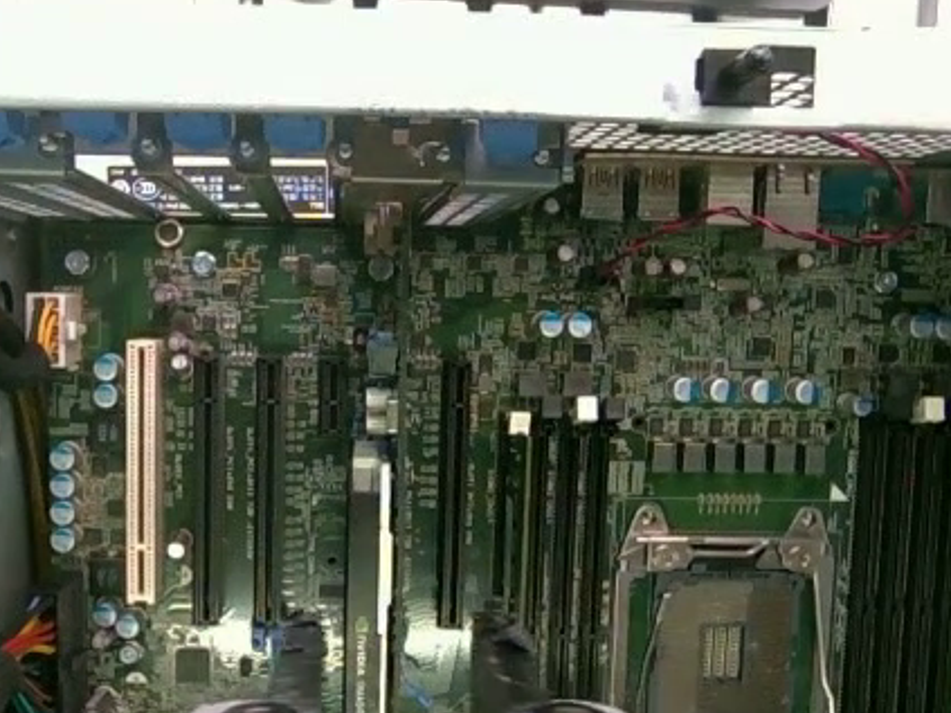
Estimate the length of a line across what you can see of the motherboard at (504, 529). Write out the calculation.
True span ≈ 27.9 cm
Edge pixels: (53, 546), (882, 516)
Span in pixels = √((882 − 53)² + (546 − 516)²) = 830 px
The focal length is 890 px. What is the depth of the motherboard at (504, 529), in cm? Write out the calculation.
Depth = focal length × true span / span in pixels = 890 × 27.9 / 830 = 29.9 cm
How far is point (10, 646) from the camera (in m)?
0.25
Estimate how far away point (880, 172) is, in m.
0.28
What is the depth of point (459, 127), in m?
0.18
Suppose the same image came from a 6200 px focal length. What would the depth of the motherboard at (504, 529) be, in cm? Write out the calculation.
Depth = focal length × true span / span in pixels = 6200 × 27.9 / 830 = 208.4 cm
